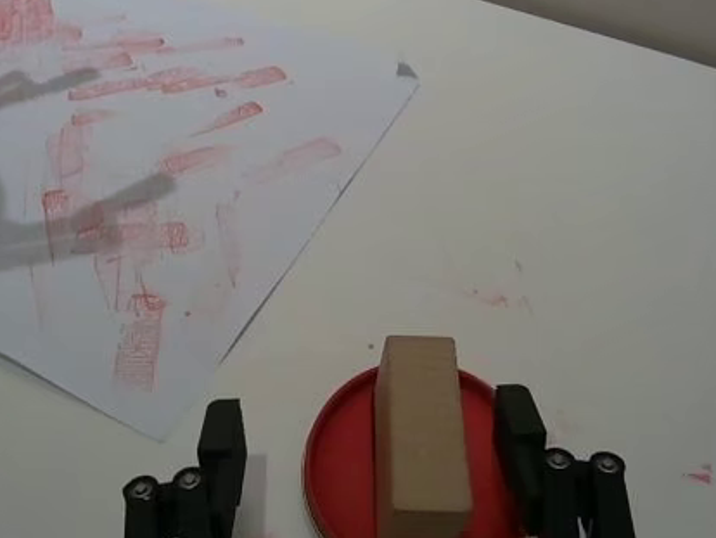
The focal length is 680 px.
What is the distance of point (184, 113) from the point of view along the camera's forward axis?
0.974 feet

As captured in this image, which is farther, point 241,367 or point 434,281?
point 434,281

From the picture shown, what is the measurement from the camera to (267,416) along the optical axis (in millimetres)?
211

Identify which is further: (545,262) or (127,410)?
(545,262)

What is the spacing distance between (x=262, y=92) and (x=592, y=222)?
0.510 ft

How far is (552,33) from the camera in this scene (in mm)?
346

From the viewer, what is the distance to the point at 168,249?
0.819ft

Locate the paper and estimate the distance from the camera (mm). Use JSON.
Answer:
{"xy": [7, 172], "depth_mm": 270}

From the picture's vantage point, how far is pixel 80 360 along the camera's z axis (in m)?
0.220

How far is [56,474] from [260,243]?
0.103 m

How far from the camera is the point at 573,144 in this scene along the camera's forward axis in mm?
298

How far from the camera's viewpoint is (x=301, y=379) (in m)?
0.220

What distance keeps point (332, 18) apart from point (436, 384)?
0.790 feet

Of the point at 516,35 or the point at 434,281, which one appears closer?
the point at 434,281

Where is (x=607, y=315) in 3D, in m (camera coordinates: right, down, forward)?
(0.089, 0.017, 0.244)

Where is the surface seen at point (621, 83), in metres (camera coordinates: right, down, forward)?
(0.126, -0.089, 0.324)

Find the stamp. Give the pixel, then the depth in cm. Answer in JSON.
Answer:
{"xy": [419, 438], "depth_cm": 15.9}

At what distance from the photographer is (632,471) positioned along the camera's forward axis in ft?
0.679

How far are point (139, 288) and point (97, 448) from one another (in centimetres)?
5.9
